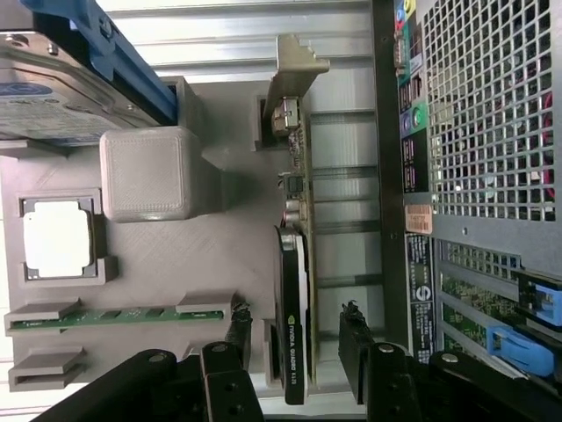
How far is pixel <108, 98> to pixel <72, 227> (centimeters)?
12 cm.
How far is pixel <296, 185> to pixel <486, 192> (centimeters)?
9 cm.
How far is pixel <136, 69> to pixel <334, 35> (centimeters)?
16 cm.
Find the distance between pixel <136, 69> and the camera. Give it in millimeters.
147 mm.
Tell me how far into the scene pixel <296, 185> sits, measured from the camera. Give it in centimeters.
18 cm.
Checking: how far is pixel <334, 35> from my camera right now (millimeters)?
248 mm.
